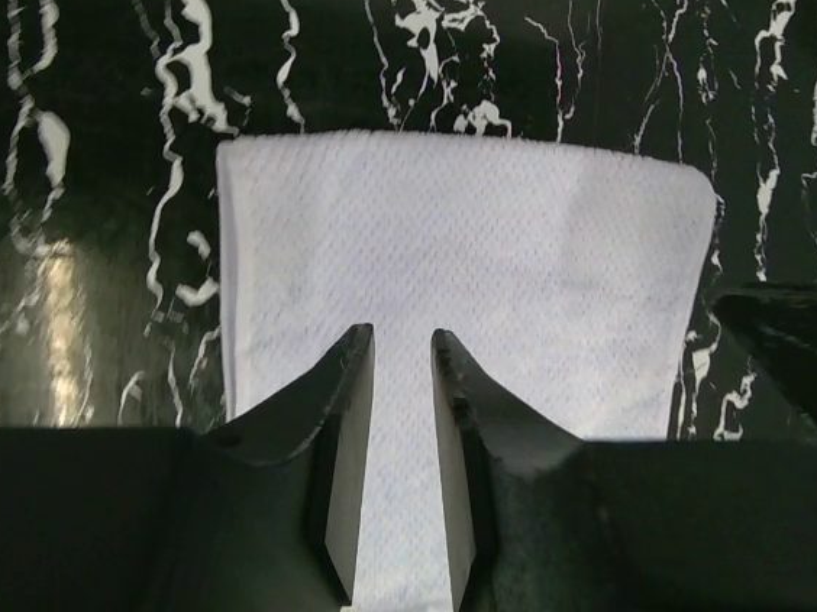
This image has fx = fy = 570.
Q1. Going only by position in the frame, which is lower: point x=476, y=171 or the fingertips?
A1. the fingertips

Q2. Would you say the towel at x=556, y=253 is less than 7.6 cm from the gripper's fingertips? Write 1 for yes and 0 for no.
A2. 0

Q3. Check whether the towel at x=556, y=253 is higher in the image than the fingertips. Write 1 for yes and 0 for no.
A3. 1

